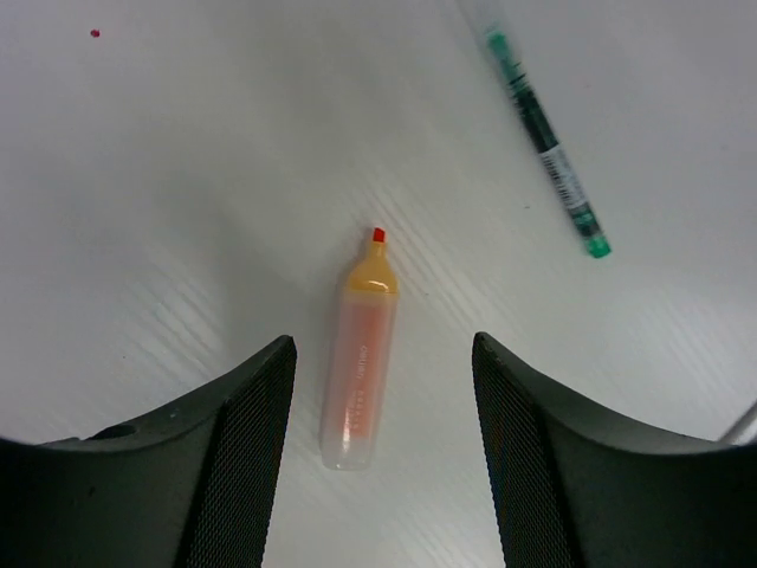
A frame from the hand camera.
The distance between the camera and the orange marker at (353, 401) comes out to eight inches.
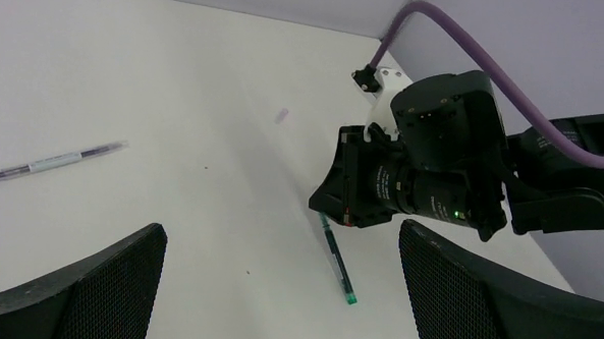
The distance between the camera and the dark green pen at (342, 275) comes out to eighteen inches.
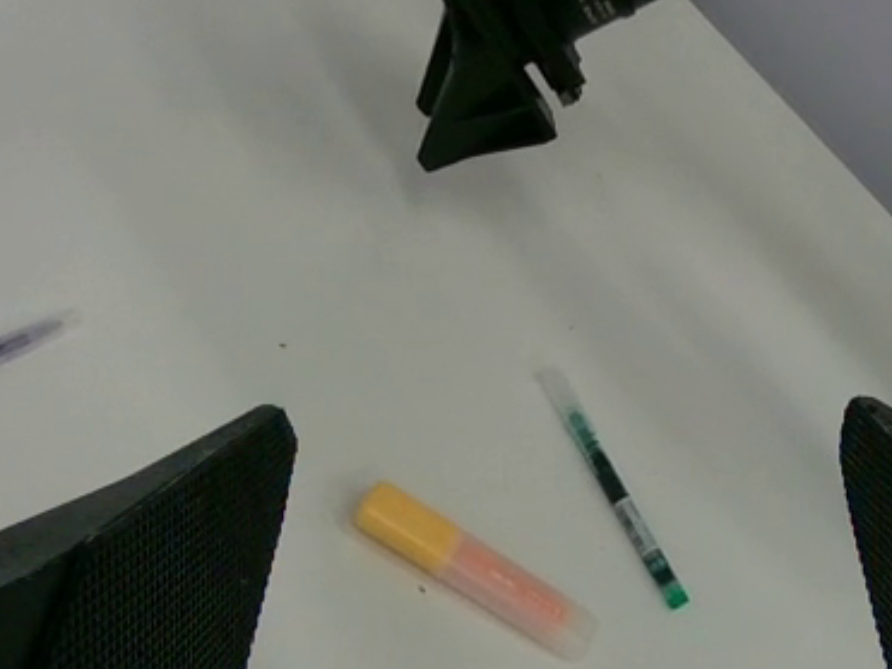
The distance between the camera and the orange marker at (407, 528) comes out to sixteen inches.
